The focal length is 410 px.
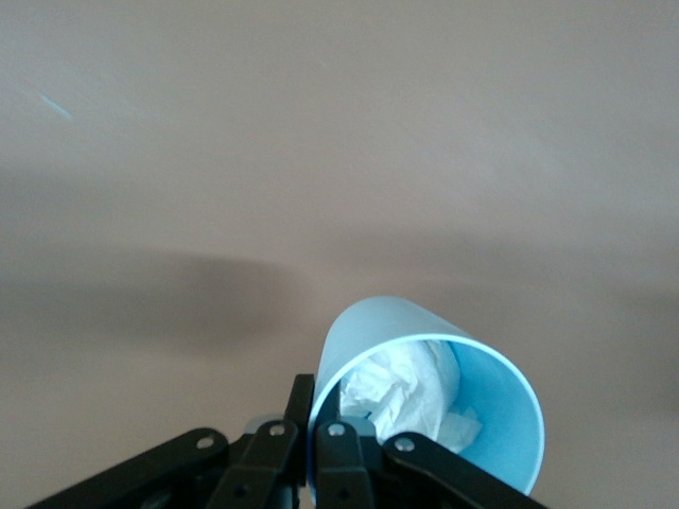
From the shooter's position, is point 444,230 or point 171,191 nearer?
point 171,191

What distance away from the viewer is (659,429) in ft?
1.359

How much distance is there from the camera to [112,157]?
0.281m

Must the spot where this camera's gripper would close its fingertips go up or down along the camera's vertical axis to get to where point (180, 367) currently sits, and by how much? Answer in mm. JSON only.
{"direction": "down", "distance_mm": 23}

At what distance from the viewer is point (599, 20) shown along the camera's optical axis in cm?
31.6

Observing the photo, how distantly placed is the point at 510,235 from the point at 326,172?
0.163m

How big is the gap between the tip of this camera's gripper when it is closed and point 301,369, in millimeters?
178

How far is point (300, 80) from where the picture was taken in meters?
0.291

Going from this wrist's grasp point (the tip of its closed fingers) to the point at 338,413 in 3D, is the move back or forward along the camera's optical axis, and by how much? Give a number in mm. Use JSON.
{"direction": "back", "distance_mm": 29}

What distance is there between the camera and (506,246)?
344 mm

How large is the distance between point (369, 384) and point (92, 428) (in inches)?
10.30

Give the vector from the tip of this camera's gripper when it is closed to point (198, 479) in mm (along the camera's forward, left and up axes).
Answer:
(-59, 27, 5)

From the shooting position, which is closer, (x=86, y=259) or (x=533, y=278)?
(x=86, y=259)

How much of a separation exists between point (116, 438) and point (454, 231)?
0.318 meters

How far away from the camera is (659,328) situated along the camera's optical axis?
1.275ft

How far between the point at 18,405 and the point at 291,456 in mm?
311

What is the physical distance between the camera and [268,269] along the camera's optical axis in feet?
1.037

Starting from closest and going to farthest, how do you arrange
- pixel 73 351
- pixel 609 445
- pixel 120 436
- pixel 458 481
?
pixel 458 481 → pixel 73 351 → pixel 120 436 → pixel 609 445

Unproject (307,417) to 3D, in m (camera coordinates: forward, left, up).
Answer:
(0.131, 0.011, -0.050)

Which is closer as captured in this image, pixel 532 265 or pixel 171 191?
pixel 171 191

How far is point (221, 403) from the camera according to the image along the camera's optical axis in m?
0.333

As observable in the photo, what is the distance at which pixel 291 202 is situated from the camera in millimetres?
308

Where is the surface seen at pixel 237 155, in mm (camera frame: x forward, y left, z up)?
(294, 76, 74)

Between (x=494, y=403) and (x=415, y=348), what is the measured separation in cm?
4.0

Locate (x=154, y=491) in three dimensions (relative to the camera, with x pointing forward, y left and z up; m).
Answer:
(0.094, 0.044, -0.054)

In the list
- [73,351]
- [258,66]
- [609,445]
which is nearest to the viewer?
[258,66]

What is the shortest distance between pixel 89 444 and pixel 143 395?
0.060 metres
